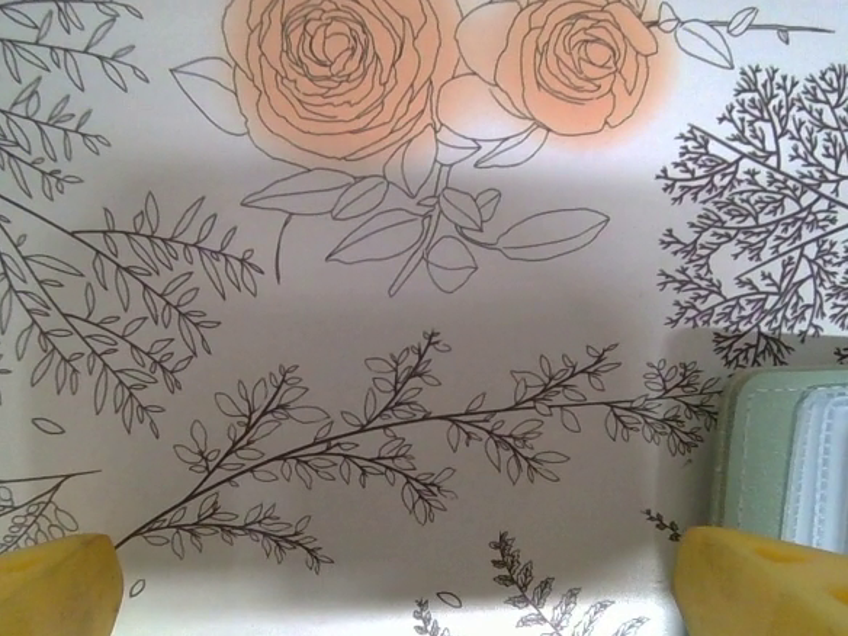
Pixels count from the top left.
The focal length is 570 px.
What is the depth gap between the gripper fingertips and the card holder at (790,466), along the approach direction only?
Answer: 1.2 cm
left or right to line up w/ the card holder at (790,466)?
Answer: right
